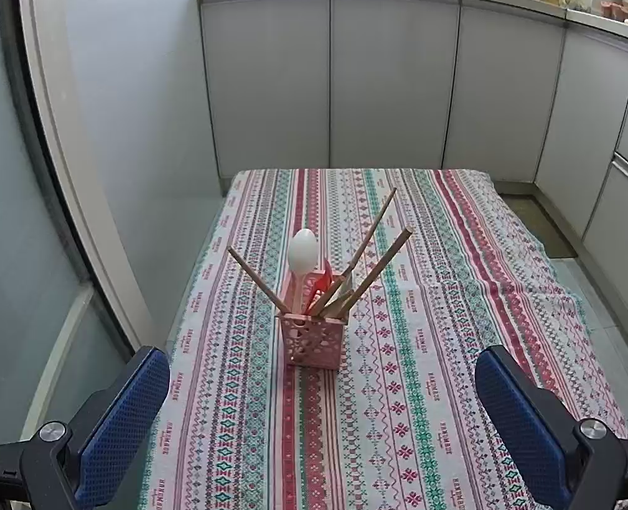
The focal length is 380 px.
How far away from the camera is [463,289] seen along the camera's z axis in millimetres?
560

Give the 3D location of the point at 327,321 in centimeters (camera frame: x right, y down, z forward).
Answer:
(1.4, 7.0, 39.4)

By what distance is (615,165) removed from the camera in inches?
32.29

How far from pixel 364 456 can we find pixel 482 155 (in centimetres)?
120.9

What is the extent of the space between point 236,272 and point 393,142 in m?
0.864

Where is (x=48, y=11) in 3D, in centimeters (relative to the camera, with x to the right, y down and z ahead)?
(-26.1, -23.2, 24.6)

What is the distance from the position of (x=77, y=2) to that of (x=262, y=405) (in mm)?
654

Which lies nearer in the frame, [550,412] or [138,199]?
[550,412]

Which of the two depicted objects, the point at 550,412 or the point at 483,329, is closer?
the point at 550,412

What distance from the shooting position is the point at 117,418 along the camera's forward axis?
8.0 cm

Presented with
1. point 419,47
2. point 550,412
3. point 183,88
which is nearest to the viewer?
point 550,412

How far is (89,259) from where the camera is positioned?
1.236ft

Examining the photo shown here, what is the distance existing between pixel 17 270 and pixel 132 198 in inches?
18.31

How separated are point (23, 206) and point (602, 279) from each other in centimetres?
133.9

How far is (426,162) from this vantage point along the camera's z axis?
1300mm

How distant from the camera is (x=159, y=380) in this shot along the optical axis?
10.7cm

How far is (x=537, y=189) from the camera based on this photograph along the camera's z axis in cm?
131.3

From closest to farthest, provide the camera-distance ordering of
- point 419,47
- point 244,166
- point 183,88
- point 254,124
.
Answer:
1. point 183,88
2. point 419,47
3. point 254,124
4. point 244,166

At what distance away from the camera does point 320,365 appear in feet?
1.507

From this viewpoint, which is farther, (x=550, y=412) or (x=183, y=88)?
(x=183, y=88)

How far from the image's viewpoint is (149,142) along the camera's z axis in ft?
2.557

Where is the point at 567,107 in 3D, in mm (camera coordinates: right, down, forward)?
(866, -497, 1023)

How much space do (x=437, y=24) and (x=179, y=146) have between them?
85.9 cm
